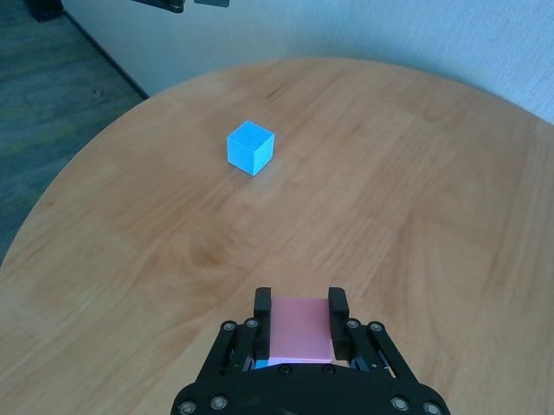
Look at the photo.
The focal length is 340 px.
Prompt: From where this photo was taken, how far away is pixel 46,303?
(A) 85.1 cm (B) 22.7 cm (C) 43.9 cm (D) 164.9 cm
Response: (B) 22.7 cm

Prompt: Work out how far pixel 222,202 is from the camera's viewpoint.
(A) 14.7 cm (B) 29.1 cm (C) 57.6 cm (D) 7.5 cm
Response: (B) 29.1 cm

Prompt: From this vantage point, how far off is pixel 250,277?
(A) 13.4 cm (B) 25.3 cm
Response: (B) 25.3 cm

